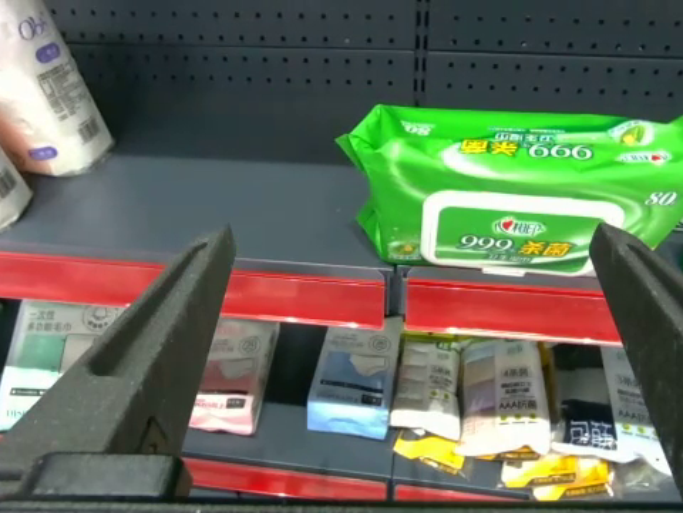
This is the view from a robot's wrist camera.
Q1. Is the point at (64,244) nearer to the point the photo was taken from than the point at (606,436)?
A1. Yep.

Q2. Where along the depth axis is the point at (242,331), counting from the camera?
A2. About 0.773 m.

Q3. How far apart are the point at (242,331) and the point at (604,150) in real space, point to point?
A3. About 0.629 m.

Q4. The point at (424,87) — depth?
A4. About 0.529 m.

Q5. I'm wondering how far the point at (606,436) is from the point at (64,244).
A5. About 0.627 m.

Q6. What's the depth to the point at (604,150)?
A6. About 0.255 m.

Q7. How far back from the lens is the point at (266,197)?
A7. About 0.421 m.

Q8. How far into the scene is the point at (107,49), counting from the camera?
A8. About 0.573 m.

